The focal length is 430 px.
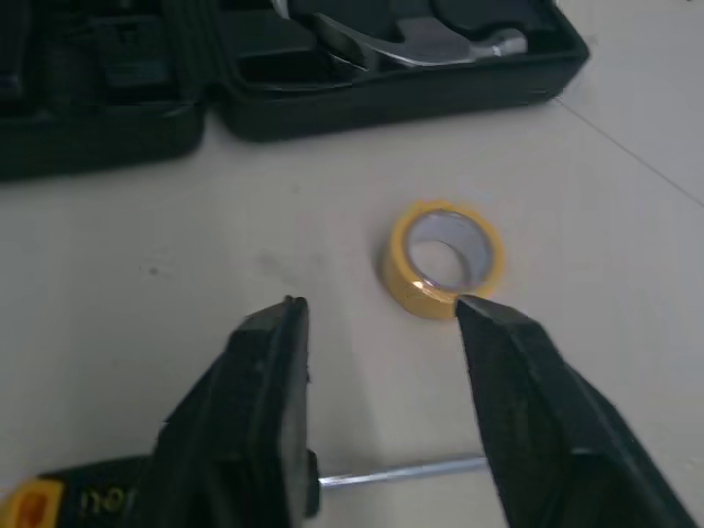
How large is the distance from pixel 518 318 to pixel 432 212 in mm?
113

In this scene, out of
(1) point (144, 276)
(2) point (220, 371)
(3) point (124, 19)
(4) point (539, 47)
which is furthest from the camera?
(4) point (539, 47)

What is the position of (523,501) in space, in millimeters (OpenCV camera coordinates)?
(27, 37, 67)

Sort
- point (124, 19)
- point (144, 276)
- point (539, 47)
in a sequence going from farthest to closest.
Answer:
point (539, 47) → point (124, 19) → point (144, 276)

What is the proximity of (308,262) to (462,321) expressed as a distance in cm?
9.4

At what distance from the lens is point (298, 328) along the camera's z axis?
0.263 ft

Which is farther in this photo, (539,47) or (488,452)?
(539,47)

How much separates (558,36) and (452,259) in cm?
15.4

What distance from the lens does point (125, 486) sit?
121 mm

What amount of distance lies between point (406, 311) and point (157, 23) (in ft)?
0.568

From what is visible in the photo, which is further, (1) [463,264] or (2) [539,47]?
(2) [539,47]

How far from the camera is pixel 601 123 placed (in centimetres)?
25.8

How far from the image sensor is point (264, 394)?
61 millimetres

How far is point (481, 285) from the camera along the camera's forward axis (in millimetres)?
176

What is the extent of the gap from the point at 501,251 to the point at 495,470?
0.120 metres

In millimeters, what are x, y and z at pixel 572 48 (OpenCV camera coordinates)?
(121, -120, 235)

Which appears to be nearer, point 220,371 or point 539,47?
point 220,371

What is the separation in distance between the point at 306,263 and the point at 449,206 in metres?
0.067

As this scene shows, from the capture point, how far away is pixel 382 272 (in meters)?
0.181

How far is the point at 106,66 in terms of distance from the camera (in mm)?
184

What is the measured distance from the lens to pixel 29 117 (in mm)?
167

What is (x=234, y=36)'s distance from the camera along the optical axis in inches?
7.97

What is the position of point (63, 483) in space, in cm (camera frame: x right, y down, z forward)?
(-8.1, 6.1, 12.0)
